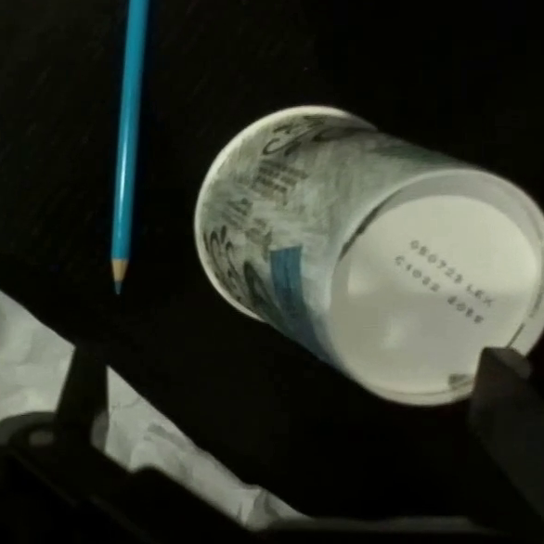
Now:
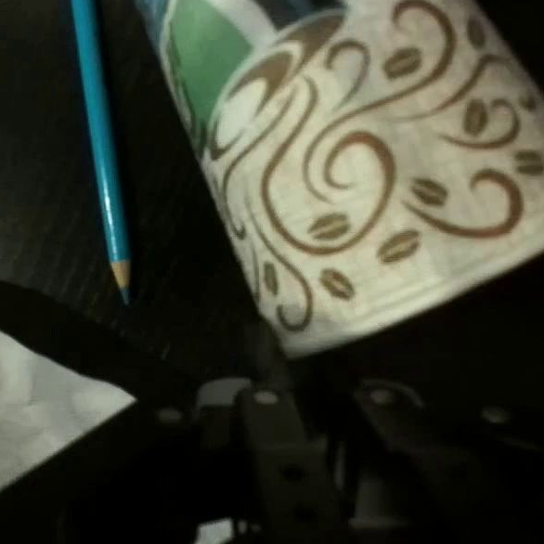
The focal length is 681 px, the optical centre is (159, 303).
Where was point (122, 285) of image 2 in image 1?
[117, 279]
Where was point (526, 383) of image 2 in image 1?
hidden
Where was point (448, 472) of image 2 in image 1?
on the gripper
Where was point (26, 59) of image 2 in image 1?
[76, 79]
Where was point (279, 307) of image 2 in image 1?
moved
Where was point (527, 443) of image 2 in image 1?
on the gripper
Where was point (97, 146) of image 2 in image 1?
[123, 164]
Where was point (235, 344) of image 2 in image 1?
[196, 341]
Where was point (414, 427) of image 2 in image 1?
on the gripper
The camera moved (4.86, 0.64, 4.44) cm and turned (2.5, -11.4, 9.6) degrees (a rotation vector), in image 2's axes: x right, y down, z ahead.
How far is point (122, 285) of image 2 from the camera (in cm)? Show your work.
In image 1: (117, 279)
Lens distortion: small
With the camera's turn undone = (117, 279) rotated by (-2.5, 11.4, -9.6) degrees = (252, 305)
Shift in x = 252 - 122 = 130 px
Pixels from centre = 252 - 159 = 93 px
Depth = (focal length * move right - pixels from centre * move ahead) / shift = (681 * 4.86 - 93 * 4.44) / 130 = (3309.66 - 412.92) / 130 = 2896.74 / 130 = 22.3 cm
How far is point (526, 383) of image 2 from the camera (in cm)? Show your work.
In image 1: hidden, so can't triangulate
Estimated depth: about 22.4 cm
